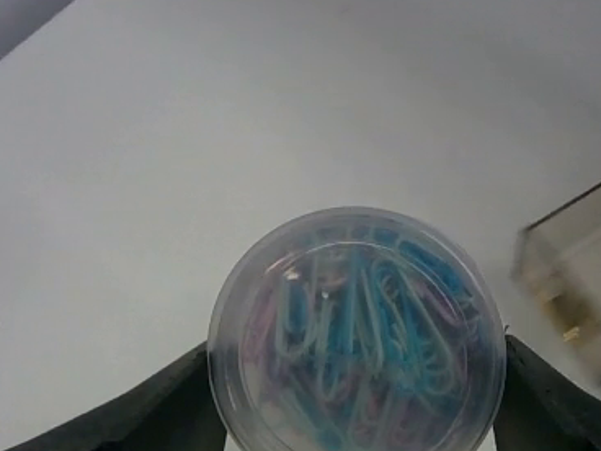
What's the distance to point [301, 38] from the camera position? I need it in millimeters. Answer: 470 millimeters
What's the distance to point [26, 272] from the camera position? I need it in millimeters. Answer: 428 millimeters
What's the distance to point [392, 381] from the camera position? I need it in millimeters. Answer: 124 millimeters
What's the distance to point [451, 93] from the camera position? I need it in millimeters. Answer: 424 millimeters
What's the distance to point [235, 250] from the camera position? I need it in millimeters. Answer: 403 millimeters
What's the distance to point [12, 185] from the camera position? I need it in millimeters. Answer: 461 millimeters
